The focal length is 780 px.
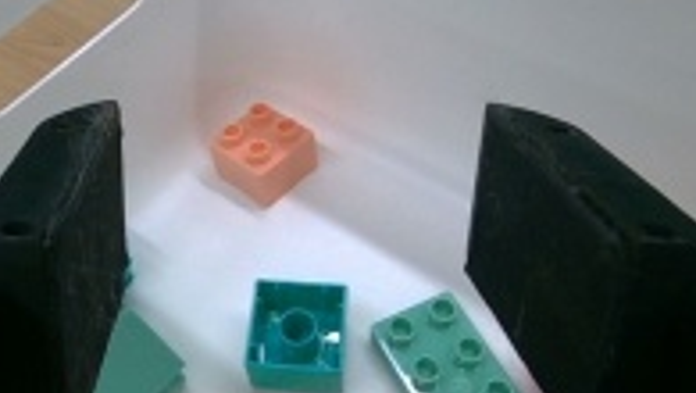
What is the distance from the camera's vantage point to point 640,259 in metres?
0.077

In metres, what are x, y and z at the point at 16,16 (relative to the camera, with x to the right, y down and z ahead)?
(-0.104, -0.056, 0.228)

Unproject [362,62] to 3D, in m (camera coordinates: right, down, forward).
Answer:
(0.005, -0.052, 0.300)

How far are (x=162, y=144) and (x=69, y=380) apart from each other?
9.80 inches

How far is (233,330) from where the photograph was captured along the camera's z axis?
0.949 ft

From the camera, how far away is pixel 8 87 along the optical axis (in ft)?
1.227

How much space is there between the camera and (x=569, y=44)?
0.240 metres

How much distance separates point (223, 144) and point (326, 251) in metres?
0.059

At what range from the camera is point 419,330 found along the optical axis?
274 millimetres

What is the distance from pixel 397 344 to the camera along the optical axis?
10.66 inches

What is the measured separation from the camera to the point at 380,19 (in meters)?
0.279

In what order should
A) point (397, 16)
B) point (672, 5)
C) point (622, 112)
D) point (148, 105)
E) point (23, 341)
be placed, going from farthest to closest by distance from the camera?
1. point (148, 105)
2. point (397, 16)
3. point (622, 112)
4. point (672, 5)
5. point (23, 341)

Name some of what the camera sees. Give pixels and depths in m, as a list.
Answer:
- teal square brick (298, 337): 0.269 m
- salmon four-stud brick (265, 148): 0.304 m

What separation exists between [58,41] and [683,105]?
0.987 feet

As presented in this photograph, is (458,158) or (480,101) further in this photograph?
(458,158)

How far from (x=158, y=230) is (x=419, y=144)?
0.365 feet

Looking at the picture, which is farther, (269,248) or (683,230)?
(269,248)

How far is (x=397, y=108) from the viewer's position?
308 millimetres
